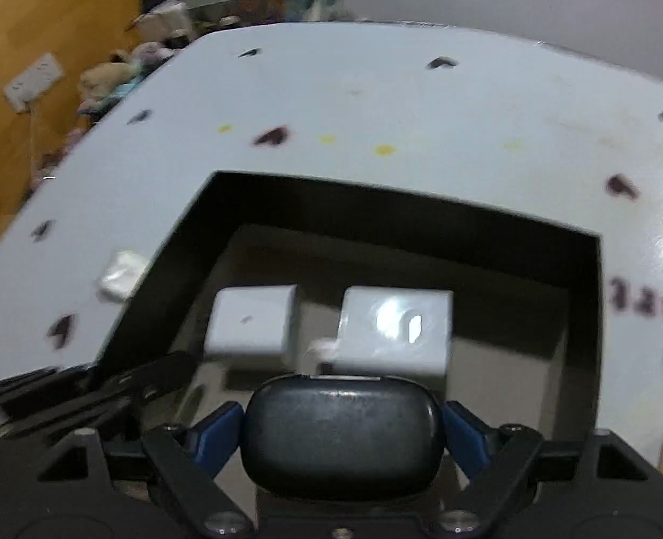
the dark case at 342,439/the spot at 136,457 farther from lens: The dark case at 342,439
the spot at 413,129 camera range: 31 cm
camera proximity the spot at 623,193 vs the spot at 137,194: The spot at 623,193
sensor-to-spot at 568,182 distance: 25 cm
